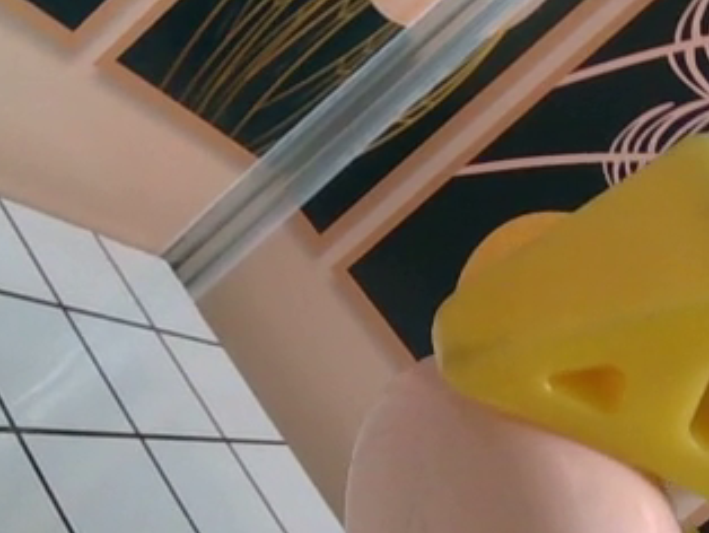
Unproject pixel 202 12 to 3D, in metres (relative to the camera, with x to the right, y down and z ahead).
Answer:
(-0.104, -0.175, 0.635)

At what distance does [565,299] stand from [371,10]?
0.69 m

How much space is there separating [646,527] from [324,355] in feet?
2.35

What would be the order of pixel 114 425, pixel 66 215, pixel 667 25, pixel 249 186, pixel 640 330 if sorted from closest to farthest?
pixel 640 330 < pixel 114 425 < pixel 66 215 < pixel 667 25 < pixel 249 186

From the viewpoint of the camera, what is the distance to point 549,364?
7.9 cm

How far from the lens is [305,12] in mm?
697

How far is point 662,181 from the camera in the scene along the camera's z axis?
0.294ft

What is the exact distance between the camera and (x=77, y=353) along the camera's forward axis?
540 mm

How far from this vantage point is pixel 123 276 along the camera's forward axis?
0.68 metres

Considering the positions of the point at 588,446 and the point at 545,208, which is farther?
the point at 545,208

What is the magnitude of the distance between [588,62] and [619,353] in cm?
72.8

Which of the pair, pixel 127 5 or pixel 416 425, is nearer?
pixel 416 425

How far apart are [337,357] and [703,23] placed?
1.370 ft

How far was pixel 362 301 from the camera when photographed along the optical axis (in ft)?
2.59

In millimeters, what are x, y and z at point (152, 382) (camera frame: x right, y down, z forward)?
(-130, 76, 589)

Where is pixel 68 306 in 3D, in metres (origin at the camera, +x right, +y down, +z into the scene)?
(-0.178, 0.025, 0.572)

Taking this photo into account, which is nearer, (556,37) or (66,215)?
(66,215)

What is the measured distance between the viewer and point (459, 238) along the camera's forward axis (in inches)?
30.31

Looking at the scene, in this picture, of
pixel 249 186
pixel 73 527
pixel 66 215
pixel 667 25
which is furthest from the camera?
pixel 249 186

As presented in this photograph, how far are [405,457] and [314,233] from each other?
733mm

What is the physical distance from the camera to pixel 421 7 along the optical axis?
2.556 ft

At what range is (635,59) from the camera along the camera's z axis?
74.3cm

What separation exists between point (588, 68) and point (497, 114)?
0.09m
